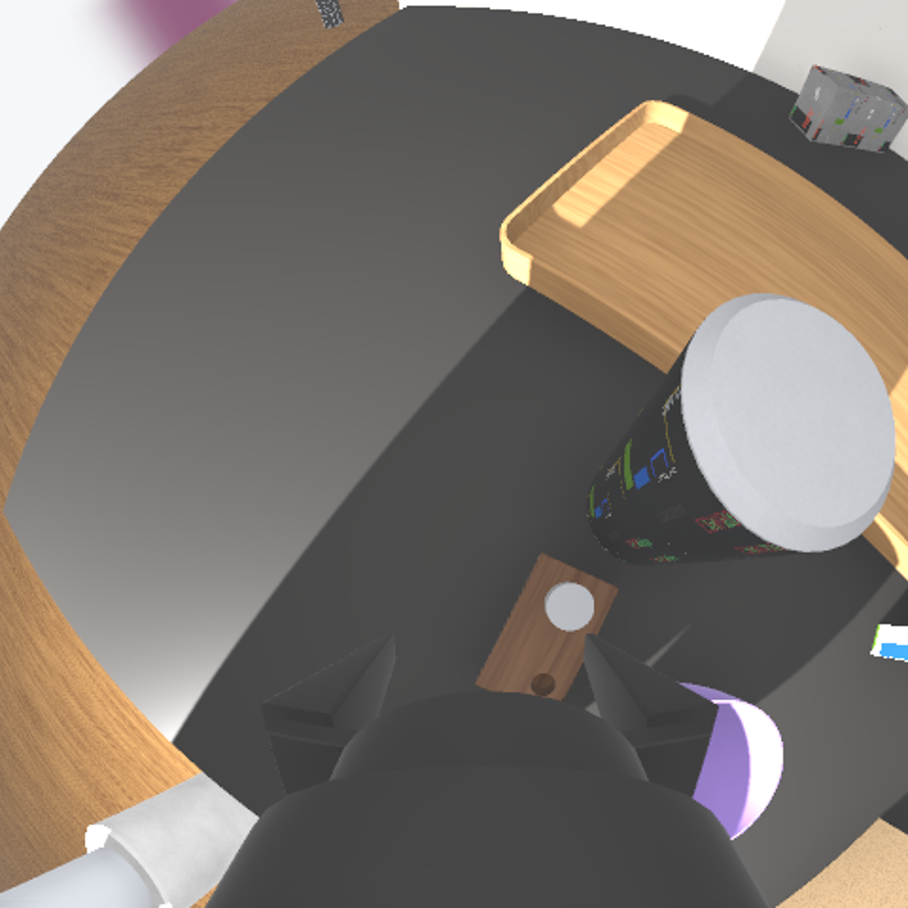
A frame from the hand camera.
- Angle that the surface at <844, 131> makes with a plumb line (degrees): 0
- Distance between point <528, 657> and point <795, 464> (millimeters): 136
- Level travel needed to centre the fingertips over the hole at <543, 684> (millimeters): 29
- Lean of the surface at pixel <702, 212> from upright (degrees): 90
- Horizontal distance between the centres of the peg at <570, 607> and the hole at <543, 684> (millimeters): 35
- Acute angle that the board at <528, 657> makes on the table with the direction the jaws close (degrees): 64
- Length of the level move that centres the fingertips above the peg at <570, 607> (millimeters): 31
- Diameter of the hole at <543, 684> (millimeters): 10
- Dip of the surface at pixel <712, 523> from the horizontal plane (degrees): 90
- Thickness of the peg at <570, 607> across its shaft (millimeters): 18
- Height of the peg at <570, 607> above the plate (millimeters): 17
